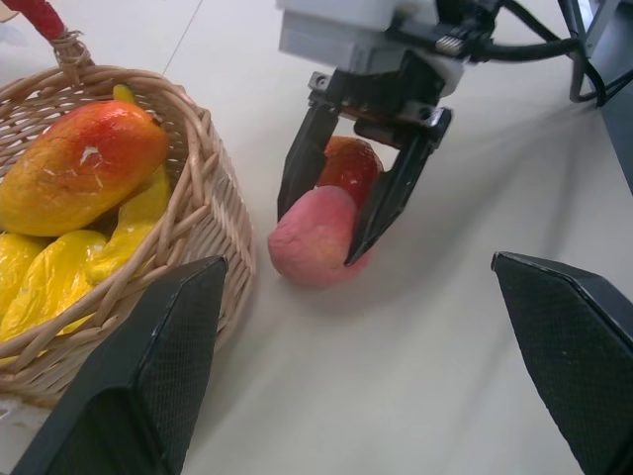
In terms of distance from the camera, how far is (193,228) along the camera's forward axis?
0.16 metres

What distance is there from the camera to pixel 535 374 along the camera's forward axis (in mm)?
83

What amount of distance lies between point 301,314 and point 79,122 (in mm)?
165

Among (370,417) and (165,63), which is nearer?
(370,417)

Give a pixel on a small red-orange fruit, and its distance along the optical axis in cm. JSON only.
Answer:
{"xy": [347, 168], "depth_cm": 23.0}

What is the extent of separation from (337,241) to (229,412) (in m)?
0.12

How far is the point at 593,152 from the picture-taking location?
282 millimetres

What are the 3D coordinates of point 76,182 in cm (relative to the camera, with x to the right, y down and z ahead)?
(-13.0, -3.1, 21.0)

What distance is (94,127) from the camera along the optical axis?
205 mm

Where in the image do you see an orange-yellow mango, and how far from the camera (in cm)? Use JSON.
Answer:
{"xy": [84, 163], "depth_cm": 20.8}

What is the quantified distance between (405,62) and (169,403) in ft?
0.52

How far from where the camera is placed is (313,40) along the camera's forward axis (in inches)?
5.38

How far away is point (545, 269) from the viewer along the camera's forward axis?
81 mm

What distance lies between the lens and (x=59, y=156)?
20.5 centimetres

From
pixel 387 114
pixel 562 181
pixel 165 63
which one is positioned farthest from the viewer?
pixel 165 63

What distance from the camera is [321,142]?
8.82 inches

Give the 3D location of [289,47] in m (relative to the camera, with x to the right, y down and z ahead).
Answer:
(-0.010, -0.072, 0.145)

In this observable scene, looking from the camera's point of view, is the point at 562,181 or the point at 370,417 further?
the point at 562,181

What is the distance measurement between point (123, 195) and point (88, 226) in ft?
0.10
